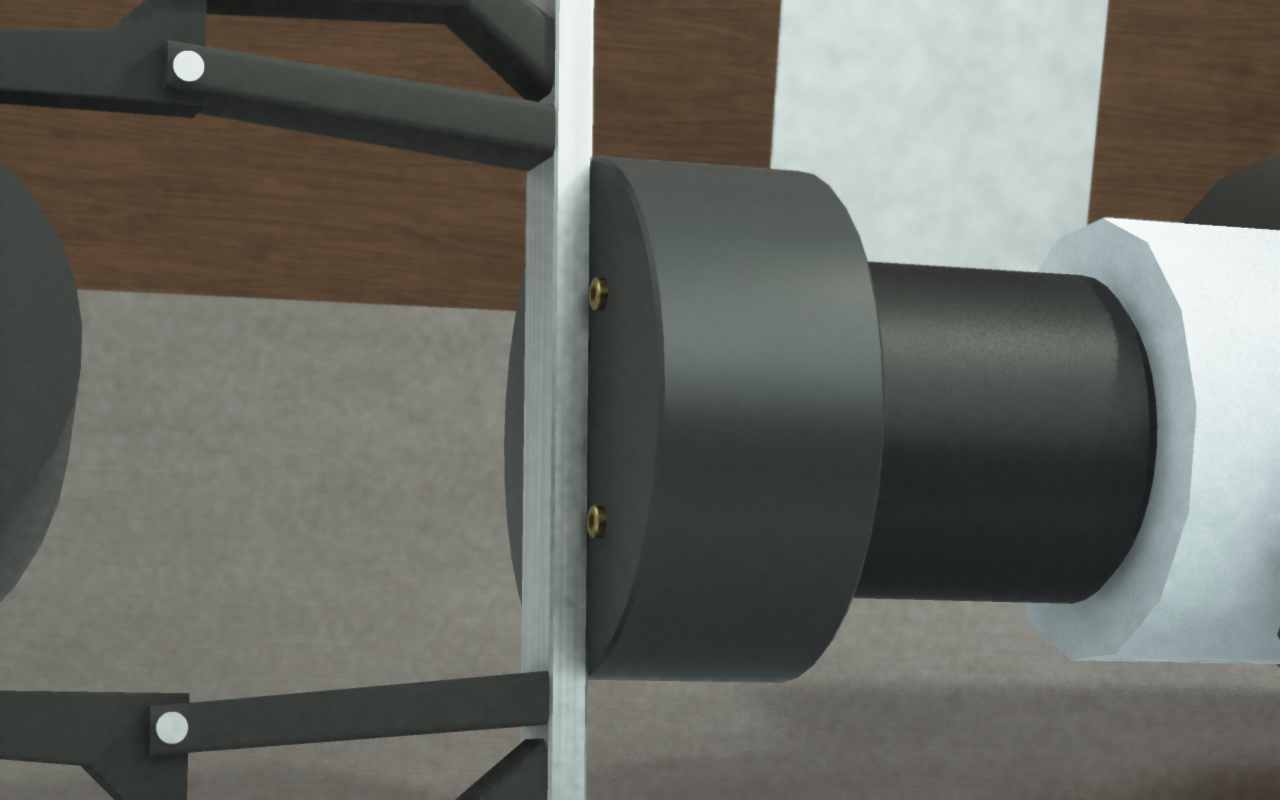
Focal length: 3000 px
From the camera's viewpoint, the closer of point (754, 269) and point (963, 120) is point (754, 269).
The distance from point (754, 269) to point (963, 120) is 3.18 m.
The z-distance from the camera to point (94, 83) is 0.43 m.
